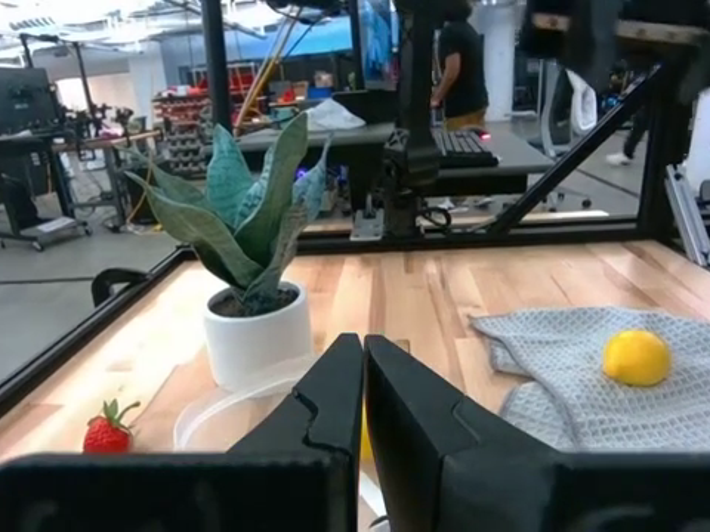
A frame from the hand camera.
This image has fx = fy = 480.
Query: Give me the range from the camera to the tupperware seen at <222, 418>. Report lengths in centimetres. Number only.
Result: 35
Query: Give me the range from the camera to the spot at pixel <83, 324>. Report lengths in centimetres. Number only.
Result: 51
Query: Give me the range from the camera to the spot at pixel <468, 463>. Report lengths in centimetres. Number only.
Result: 5
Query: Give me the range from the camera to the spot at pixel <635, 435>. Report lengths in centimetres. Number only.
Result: 32
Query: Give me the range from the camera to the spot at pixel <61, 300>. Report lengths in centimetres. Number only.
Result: 255
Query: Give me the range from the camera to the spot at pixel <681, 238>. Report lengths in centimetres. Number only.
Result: 69
